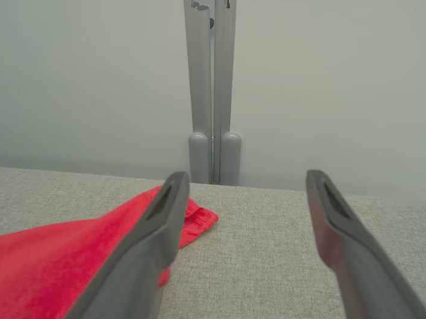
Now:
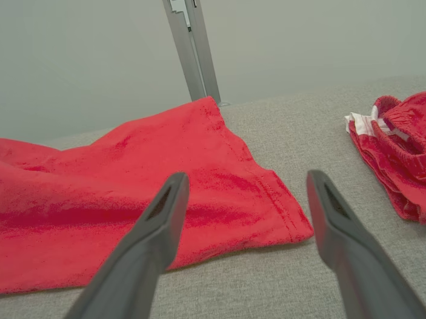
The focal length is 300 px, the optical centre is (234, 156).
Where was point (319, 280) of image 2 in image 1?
out of view
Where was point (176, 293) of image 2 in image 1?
out of view
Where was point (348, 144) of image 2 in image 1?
out of view
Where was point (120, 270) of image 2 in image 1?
on the gripper
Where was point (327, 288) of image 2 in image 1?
out of view
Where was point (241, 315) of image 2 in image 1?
out of view
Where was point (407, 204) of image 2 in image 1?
out of view
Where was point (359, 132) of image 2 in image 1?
out of view
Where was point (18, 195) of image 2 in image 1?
out of view
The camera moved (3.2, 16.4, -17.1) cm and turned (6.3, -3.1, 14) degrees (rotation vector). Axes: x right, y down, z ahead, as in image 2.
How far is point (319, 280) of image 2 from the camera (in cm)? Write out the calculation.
Match in image 1: out of view, so can't triangulate
Depth by eye ~ 19.9 cm
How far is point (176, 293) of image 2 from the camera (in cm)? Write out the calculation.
Match in image 1: out of view, so can't triangulate
Depth by eye ~ 20.7 cm
